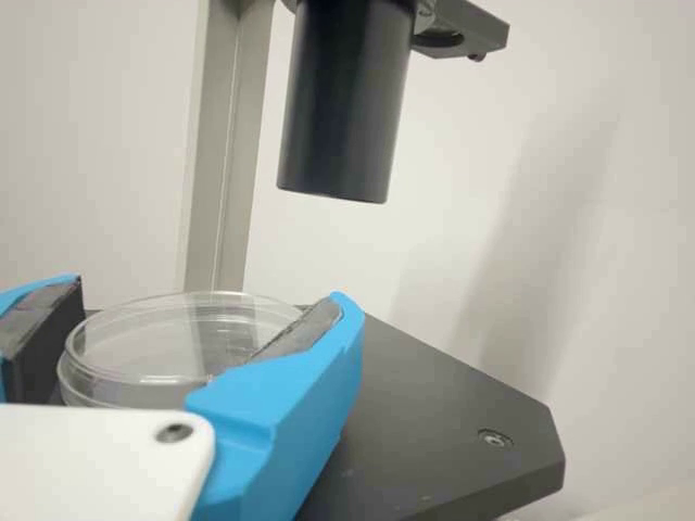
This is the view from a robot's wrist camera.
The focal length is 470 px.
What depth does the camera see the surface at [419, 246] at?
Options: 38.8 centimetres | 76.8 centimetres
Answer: 38.8 centimetres
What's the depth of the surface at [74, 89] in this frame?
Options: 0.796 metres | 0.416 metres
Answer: 0.796 metres
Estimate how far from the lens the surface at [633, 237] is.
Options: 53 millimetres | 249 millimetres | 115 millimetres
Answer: 249 millimetres
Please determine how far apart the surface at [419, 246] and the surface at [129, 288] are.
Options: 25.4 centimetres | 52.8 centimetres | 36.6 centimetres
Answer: 52.8 centimetres
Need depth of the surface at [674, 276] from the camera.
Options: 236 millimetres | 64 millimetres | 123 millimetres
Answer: 236 millimetres
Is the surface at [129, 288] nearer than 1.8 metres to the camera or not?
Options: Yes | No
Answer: Yes
